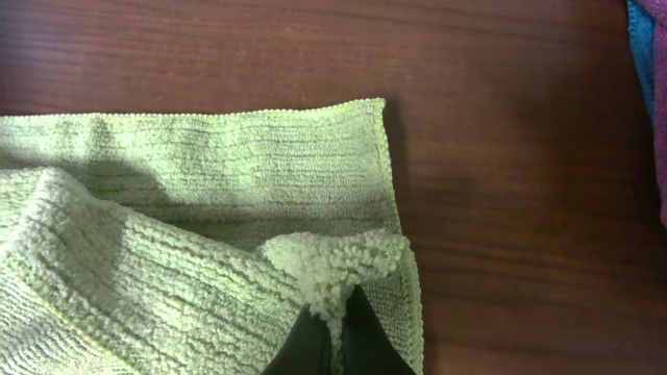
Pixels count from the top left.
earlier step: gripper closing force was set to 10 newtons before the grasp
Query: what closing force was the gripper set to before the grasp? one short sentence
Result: the closing force was set to 10 newtons.
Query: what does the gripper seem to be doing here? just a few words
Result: folding a green towel
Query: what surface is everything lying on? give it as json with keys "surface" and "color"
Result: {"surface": "wood", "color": "dark brown"}
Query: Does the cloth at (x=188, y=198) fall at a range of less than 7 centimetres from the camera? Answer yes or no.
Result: no
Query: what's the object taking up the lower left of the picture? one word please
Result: towel
